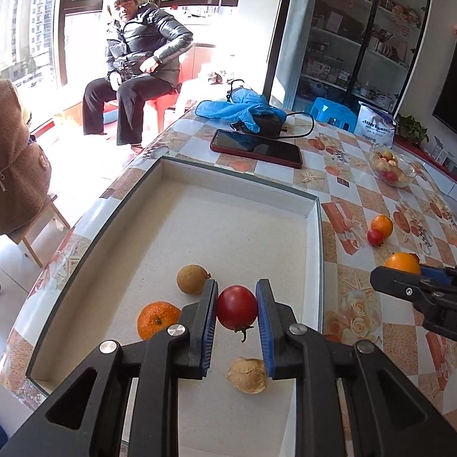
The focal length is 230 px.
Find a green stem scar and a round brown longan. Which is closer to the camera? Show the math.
Green stem scar: at (157, 319), depth ≈ 14.4 cm
Round brown longan: at (192, 279), depth ≈ 18.1 cm
Comparison: 14.4 < 18.1
Closer: green stem scar
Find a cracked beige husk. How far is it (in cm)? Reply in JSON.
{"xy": [247, 374], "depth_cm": 13.5}
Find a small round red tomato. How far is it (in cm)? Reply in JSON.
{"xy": [236, 307], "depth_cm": 10.0}
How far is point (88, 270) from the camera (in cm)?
17.3
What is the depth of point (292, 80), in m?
1.31
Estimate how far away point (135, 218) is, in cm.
24.1
